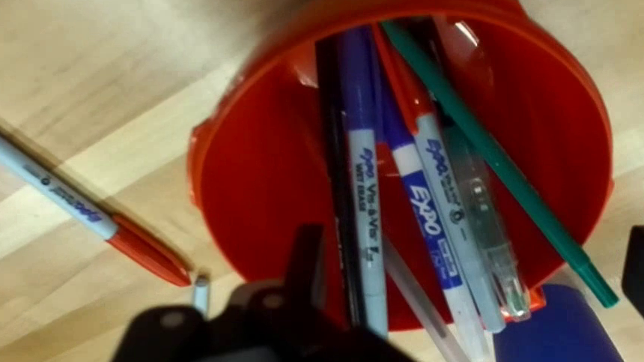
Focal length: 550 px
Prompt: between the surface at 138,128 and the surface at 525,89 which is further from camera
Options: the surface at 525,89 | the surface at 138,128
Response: the surface at 138,128

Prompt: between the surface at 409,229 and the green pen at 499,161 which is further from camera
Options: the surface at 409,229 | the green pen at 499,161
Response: the surface at 409,229

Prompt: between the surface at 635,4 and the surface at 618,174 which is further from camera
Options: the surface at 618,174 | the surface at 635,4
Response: the surface at 618,174

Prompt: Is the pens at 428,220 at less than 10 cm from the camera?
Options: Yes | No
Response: No

